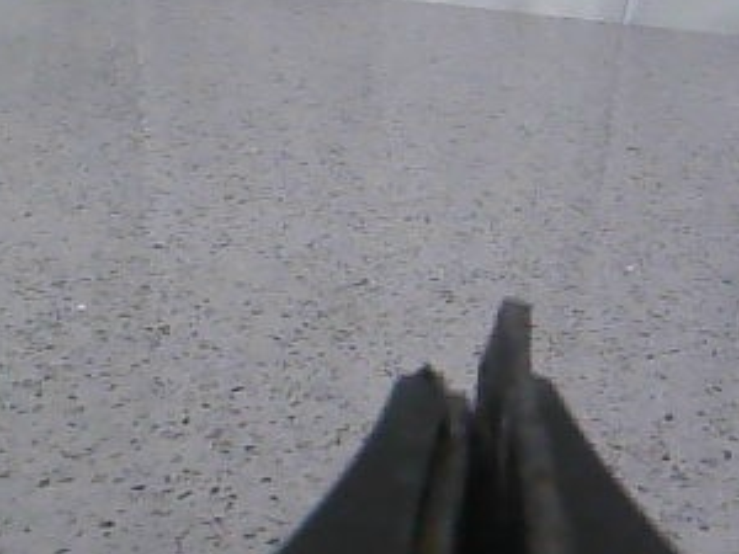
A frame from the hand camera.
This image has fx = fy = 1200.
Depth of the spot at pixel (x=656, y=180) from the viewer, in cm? 49.1 centimetres.
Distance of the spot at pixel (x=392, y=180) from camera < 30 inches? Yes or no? Yes.
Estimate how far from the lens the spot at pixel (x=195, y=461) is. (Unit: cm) 29.0 centimetres.
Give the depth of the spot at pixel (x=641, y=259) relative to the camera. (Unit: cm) 41.3 centimetres.
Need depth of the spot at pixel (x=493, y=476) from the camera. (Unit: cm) 11.1 centimetres.
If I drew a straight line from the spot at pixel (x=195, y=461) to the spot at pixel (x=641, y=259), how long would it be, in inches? 7.4 inches.
